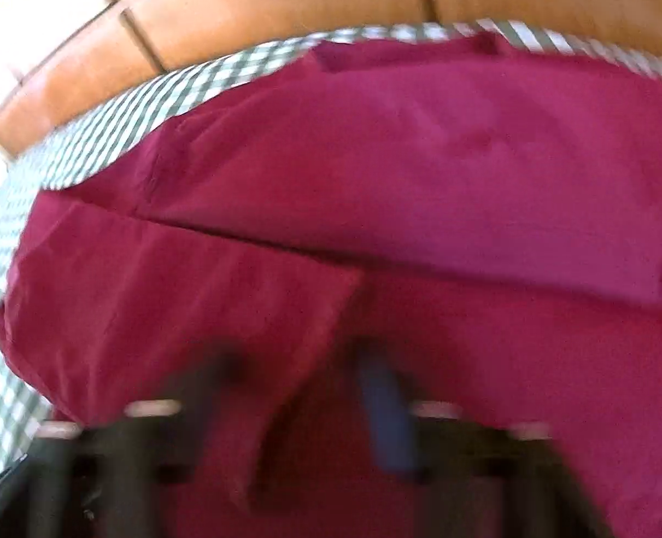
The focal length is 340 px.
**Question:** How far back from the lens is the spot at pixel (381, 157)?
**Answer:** ~151 mm

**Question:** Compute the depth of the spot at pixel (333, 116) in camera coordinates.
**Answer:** ~171 mm

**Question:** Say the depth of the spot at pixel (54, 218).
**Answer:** ~189 mm

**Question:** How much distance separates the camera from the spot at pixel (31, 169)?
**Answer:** ~417 mm

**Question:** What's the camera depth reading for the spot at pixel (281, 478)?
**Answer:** ~111 mm

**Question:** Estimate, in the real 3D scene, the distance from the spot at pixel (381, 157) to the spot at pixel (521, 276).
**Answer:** ~83 mm

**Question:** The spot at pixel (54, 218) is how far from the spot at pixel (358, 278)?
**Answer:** ~231 mm

